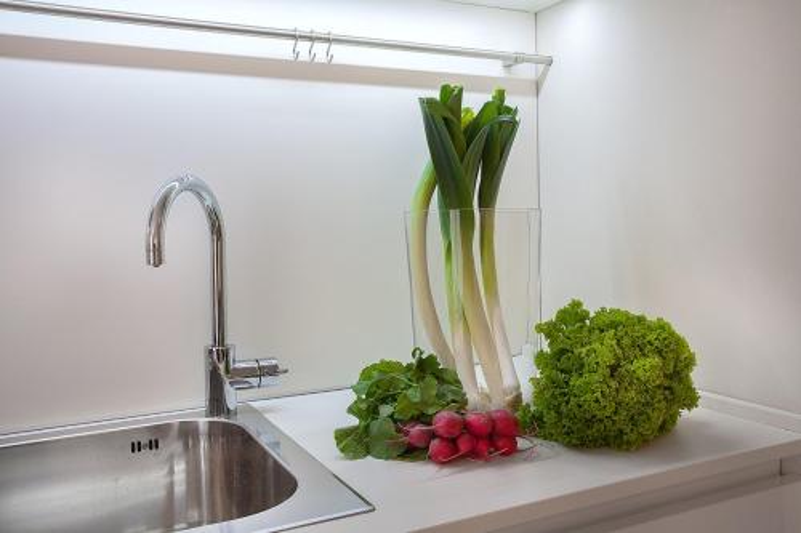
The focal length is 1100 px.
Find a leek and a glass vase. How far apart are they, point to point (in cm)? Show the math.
Leek: pixel (457, 229), depth ≈ 152.2 cm
Glass vase: pixel (476, 295), depth ≈ 153.0 cm
Gap in the image plane ≈ 9.5 cm
Depth gap = 153.0 - 152.2 = 0.8 cm
Straight-line distance = √(gap in the image plane² + depth gap²) = √(9.5² + 0.8²) = 9.5 cm
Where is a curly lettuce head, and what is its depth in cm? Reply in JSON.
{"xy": [609, 378], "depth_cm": 136.9}
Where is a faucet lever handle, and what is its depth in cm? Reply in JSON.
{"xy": [255, 373], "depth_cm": 157.0}
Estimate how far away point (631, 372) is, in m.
1.37
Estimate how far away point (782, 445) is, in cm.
141.9
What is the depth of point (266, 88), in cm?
167.6
